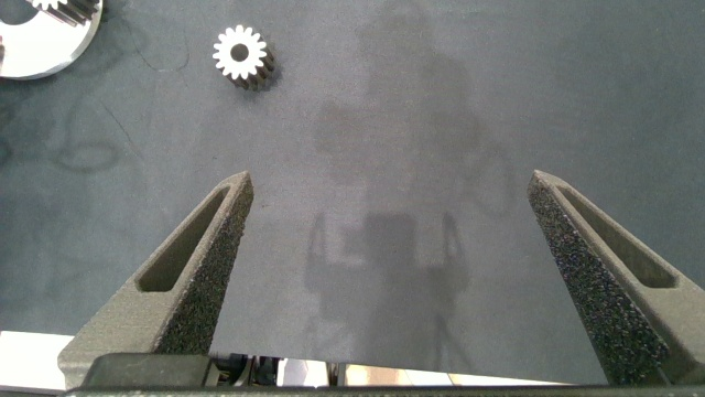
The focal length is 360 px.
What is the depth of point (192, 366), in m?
0.063
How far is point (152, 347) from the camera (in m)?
0.066
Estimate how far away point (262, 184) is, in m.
0.299
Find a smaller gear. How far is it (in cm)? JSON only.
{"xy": [243, 55], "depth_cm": 28.7}
